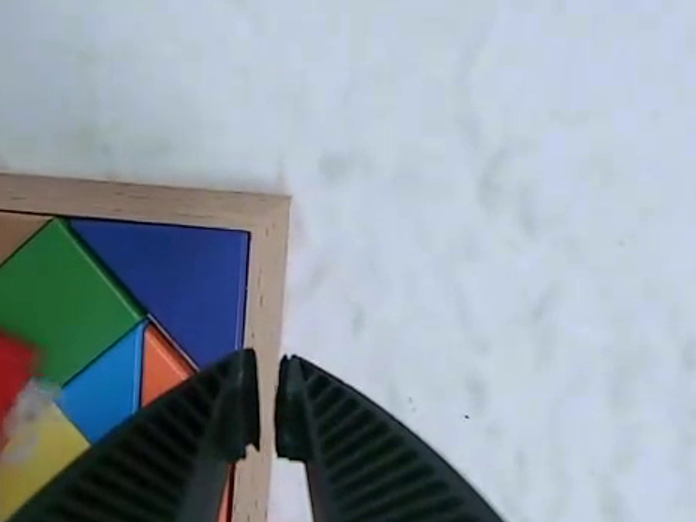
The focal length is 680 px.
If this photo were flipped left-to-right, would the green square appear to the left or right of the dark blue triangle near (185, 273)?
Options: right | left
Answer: right
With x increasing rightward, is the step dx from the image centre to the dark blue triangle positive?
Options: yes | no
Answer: no
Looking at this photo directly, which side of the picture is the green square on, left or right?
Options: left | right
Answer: left
